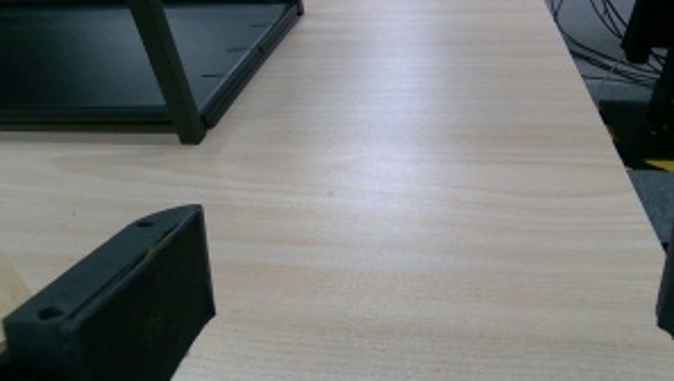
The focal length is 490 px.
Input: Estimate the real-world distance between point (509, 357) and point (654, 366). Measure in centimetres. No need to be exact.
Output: ~4 cm
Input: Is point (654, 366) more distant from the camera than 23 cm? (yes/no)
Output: No
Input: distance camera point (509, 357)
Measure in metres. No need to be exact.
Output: It's roughly 0.14 m from the lens.
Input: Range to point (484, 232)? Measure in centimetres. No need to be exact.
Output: It's 18 cm away.
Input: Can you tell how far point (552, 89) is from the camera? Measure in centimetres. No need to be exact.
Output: I'd say 27 cm.
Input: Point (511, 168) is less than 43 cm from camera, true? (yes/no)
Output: Yes
